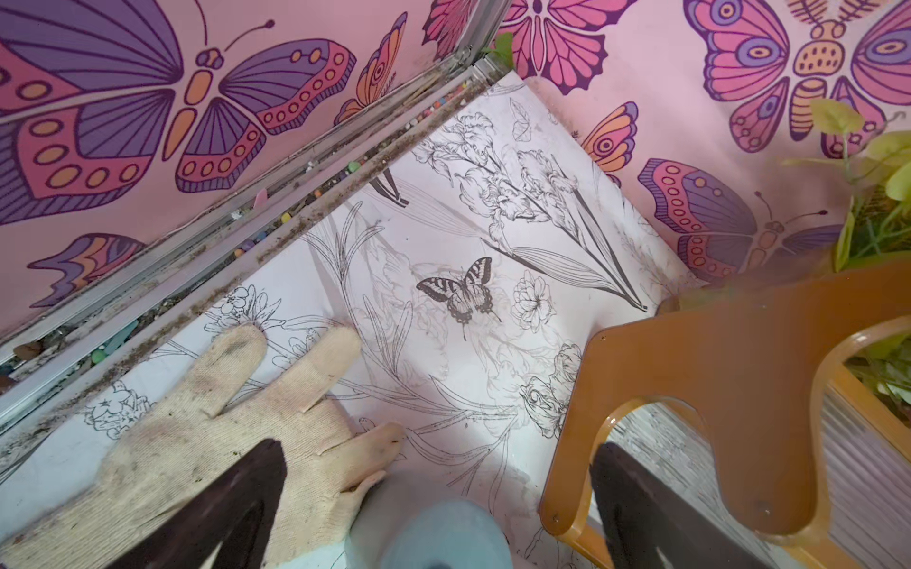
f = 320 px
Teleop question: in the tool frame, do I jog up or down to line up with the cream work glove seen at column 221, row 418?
down
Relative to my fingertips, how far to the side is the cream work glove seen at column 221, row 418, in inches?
left by 5.6
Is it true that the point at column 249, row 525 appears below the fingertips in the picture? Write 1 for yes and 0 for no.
1
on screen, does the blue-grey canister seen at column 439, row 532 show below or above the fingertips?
below
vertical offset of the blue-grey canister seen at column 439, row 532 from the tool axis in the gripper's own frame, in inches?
down by 3.5
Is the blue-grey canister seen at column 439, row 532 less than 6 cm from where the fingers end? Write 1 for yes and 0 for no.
0
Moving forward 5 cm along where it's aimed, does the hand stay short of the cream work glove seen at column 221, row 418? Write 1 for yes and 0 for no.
1
